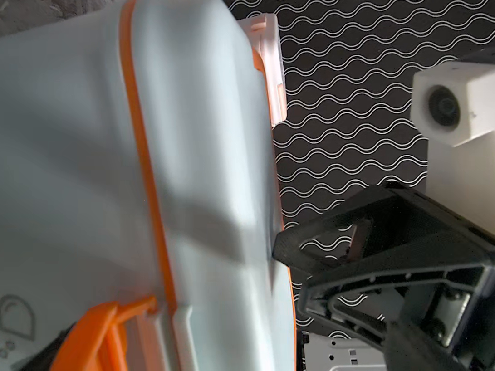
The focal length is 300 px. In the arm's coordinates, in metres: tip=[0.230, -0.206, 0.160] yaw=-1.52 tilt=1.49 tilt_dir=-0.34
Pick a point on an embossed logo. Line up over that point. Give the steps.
Embossed logo: at (18, 323)
Where the gripper would land: (217, 340)
Gap right in the image ≈ -0.002 m
Gap up in the image ≈ 0.008 m
Image right, in the arm's axes = (cos(yaw), sin(yaw)) = (cos(-1.52), sin(-1.52)) = (0.051, -0.999)
Image up, in the arm's axes = (-sin(yaw), cos(yaw)) = (0.999, 0.051)
Move = gap right × image right + gap up × image up = -0.002 × (0.051, -0.999) + 0.008 × (0.999, 0.051) = (0.008, 0.002) m
Target = tip + move = (0.230, -0.206) + (0.008, 0.002) = (0.238, -0.204) m
Length of the move = √(0.008² + 0.002²) = 0.008 m
Lined up before the move (within 0.02 m)? 0.008 < 0.02, so yes
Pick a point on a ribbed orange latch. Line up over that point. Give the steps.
Ribbed orange latch: at (99, 361)
Where the gripper would land: (217, 340)
Gap right in the image ≈ -0.029 m
Gap up in the image ≈ -0.010 m
Image right, in the arm's axes = (cos(yaw), sin(yaw)) = (cos(-1.52), sin(-1.52)) = (0.051, -0.999)
Image up, in the arm's axes = (-sin(yaw), cos(yaw)) = (0.999, 0.051)
Move = gap right × image right + gap up × image up = -0.029 × (0.051, -0.999) + (-0.010) × (0.999, 0.051) = (-0.011, 0.028) m
Target = tip + move = (0.230, -0.206) + (-0.011, 0.028) = (0.219, -0.178) m
Length of the move = √((-0.011)² + 0.028²) = 0.030 m
Lined up before the move (within 0.02 m)? 0.030 ≥ 0.02, so no
